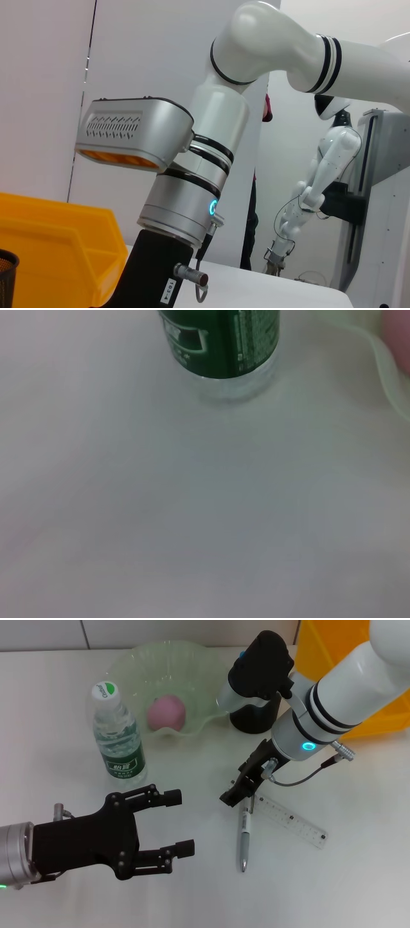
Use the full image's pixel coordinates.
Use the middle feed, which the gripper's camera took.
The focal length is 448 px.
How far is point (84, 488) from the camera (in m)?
0.242
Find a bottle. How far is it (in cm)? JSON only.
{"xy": [219, 328], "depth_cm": 19.6}
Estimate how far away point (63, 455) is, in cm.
25.0
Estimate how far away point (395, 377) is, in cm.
25.5
